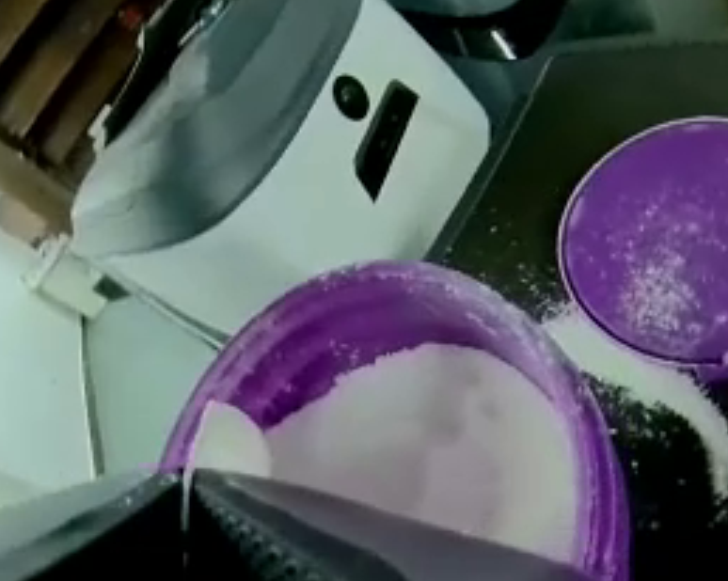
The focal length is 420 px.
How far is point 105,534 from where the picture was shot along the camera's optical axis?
0.063 metres

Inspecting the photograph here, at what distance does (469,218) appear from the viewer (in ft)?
1.196

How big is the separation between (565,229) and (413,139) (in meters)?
0.281

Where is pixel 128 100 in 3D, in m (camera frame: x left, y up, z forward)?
(0.284, 0.249, 0.451)

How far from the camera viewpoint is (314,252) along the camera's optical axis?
46.3 cm

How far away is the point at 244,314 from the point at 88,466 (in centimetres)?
221.5

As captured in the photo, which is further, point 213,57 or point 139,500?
point 213,57

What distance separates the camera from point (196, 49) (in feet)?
1.236

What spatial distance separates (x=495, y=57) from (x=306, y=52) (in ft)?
1.799

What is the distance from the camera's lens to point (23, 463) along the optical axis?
1557 mm

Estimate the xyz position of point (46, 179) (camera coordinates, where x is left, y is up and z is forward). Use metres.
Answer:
(1.030, 0.383, 1.112)

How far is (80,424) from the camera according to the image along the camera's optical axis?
7.393 feet

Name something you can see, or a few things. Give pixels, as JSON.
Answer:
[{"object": "tub", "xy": [447, 418]}, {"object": "scoop", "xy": [218, 441]}]

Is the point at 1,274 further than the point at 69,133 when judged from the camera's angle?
Yes

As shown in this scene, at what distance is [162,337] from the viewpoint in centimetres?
255.6

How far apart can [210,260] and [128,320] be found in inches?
123.39

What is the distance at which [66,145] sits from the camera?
4.039 ft

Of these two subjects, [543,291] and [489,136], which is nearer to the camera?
[543,291]
